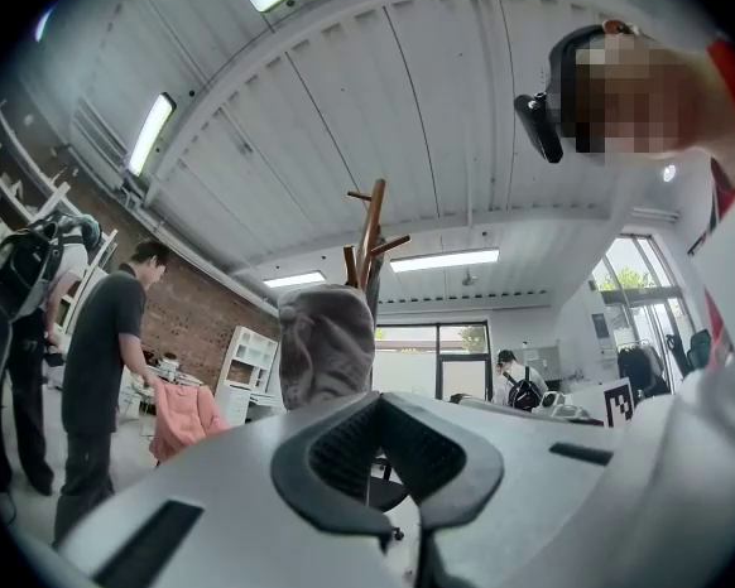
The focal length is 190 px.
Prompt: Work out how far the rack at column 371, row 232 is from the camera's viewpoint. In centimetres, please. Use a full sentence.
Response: The rack at column 371, row 232 appears at a camera distance of 42.7 cm.

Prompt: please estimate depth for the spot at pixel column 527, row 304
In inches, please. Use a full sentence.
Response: The spot at pixel column 527, row 304 appears at a camera distance of 110.5 in.

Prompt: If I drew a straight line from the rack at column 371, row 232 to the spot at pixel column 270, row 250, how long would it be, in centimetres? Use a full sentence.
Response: The segment joining the rack at column 371, row 232 and the spot at pixel column 270, row 250 has a length of 293.3 cm.

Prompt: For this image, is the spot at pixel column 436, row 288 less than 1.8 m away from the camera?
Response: No.

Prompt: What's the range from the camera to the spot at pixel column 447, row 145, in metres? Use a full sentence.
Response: In camera coordinates, the spot at pixel column 447, row 145 has a depth of 1.274 m.

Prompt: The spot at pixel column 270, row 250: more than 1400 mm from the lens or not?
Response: Yes.

